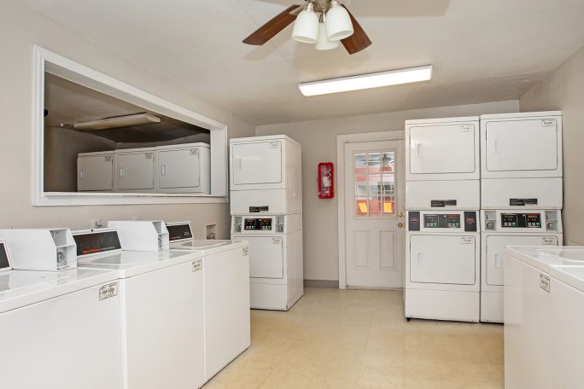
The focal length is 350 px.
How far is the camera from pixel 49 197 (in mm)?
2245

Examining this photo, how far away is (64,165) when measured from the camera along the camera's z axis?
5.52m

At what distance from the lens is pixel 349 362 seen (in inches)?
105

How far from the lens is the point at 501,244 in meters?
3.34

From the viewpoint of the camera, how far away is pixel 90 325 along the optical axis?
5.09ft

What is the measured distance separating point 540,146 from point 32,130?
13.2 ft

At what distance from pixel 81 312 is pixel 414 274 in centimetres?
299

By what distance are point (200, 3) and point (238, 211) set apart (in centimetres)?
252

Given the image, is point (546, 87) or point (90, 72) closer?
point (90, 72)

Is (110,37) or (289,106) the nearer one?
(110,37)

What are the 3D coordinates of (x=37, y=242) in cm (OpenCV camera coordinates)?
(-124, 24, 173)

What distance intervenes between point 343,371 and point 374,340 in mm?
655

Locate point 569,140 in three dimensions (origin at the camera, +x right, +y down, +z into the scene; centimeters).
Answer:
(246, -48, 302)

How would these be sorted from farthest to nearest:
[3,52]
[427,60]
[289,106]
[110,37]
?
[289,106]
[427,60]
[110,37]
[3,52]

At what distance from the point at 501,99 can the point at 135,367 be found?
458cm

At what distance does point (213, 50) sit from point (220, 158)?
1.76 m

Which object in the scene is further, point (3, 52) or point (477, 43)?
point (477, 43)

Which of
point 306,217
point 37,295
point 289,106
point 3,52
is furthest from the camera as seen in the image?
point 306,217

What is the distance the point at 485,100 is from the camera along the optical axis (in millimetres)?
4193

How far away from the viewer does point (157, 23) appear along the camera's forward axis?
237cm

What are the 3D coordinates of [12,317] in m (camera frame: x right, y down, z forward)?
(-0.98, 0.43, 1.24)

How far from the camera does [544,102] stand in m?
3.46

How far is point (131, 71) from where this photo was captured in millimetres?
2955
